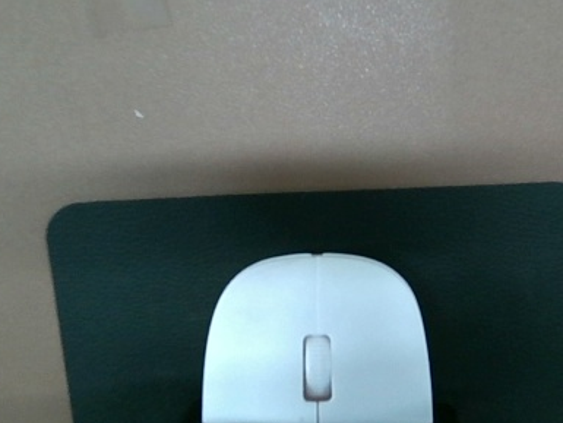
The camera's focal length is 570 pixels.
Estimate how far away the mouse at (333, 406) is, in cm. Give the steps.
Real size ≈ 5.6 cm
Opposite edges: (202, 406), (432, 406)
Size in the image = 432 - 202 = 230 px
Depth = focal length × real size / size in the image = 570 × 5.6 / 230 = 13.9 cm
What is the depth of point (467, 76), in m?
0.17
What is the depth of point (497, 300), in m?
0.18
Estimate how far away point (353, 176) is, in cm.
16.9
